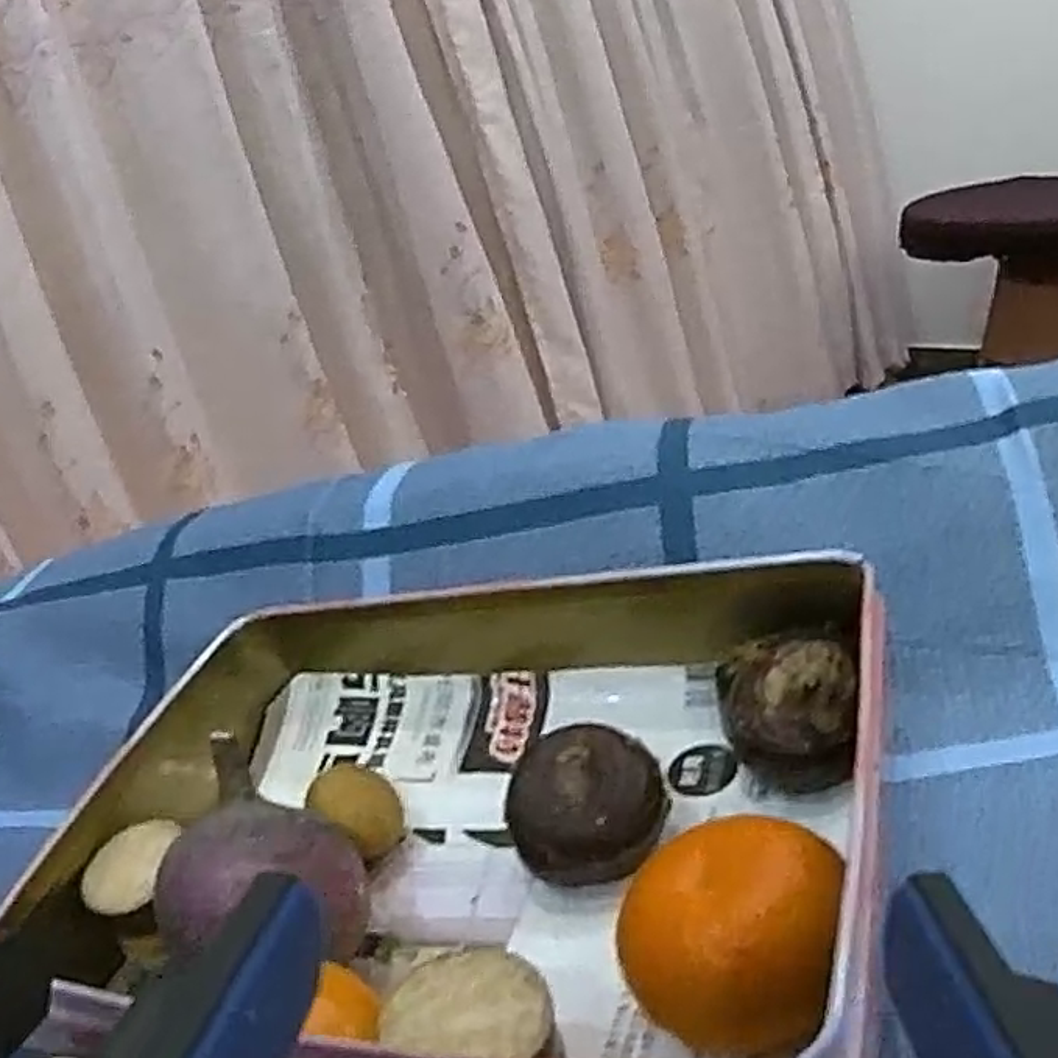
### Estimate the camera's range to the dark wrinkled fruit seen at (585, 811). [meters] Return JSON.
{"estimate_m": 0.219}

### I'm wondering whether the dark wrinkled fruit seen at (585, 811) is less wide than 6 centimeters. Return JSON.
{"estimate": true}

